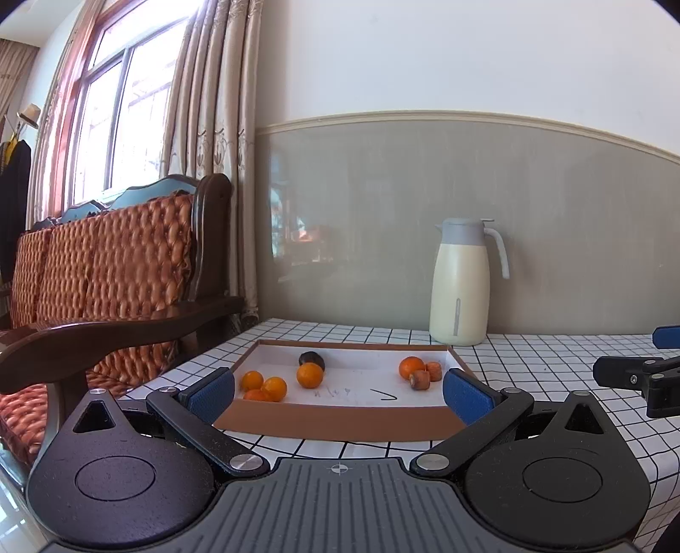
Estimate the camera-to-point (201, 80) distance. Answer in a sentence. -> The distance between the lens and point (201, 80) is 78.2 cm.
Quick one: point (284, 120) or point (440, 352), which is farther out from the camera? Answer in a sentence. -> Between point (440, 352) and point (284, 120), the more distant from the lens is point (284, 120).
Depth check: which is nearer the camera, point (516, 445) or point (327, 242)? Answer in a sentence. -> For point (516, 445) versus point (327, 242), closer to the camera is point (516, 445).
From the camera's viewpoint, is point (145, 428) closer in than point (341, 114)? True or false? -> true
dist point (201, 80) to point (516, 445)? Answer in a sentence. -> Taking depth into account, point (201, 80) and point (516, 445) are 113.0 cm apart.
